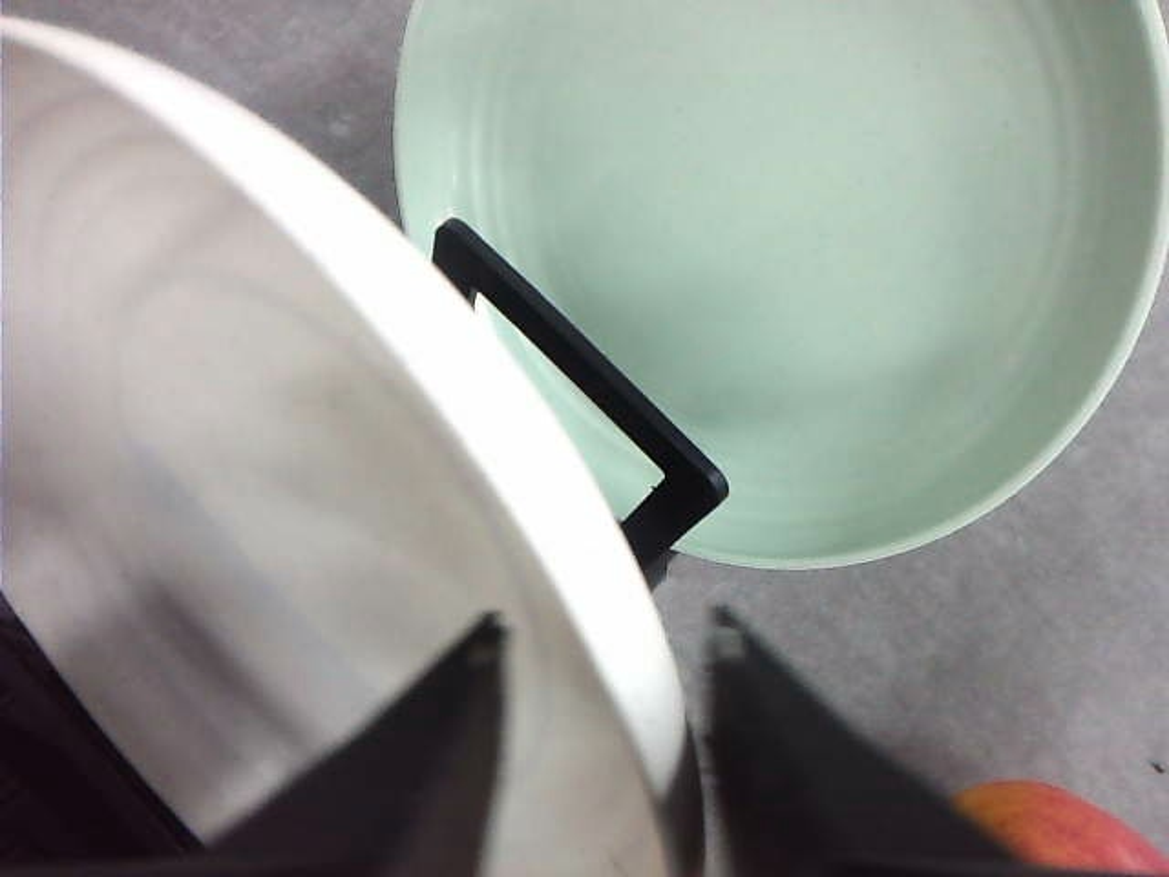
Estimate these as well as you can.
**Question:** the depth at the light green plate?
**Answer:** 218 mm

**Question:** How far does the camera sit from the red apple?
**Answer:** 223 mm

